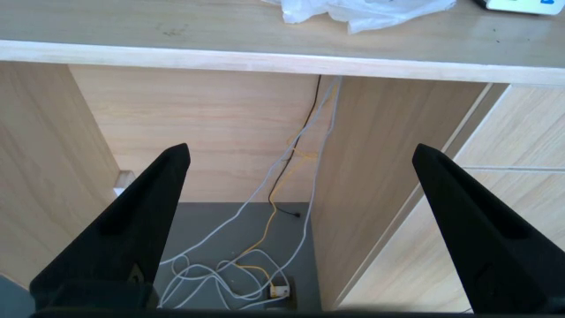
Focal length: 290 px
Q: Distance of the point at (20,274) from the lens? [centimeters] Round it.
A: 65
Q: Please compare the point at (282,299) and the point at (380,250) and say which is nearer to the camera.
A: point at (380,250)
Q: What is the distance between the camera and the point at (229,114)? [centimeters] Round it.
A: 93
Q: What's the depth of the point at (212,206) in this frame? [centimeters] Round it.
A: 124
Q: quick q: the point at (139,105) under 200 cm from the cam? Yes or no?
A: yes
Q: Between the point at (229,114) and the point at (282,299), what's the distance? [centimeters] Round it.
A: 67
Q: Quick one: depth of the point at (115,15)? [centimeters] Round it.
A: 24
